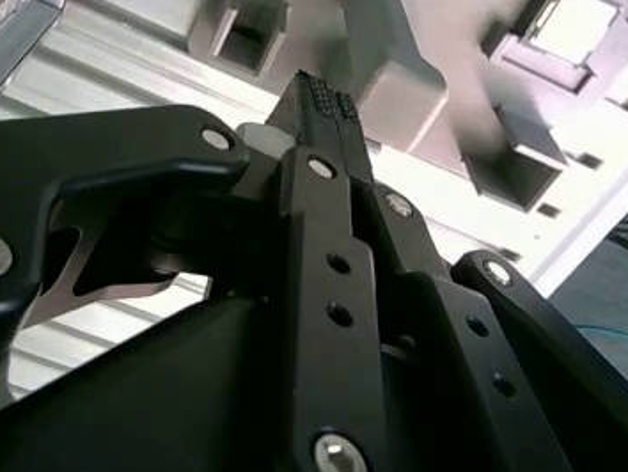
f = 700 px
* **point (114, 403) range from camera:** 7 centimeters.
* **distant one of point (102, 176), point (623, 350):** Point (623, 350).
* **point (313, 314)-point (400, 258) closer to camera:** Point (313, 314).
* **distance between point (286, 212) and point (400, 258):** 2 centimeters.
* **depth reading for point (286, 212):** 10 centimeters.
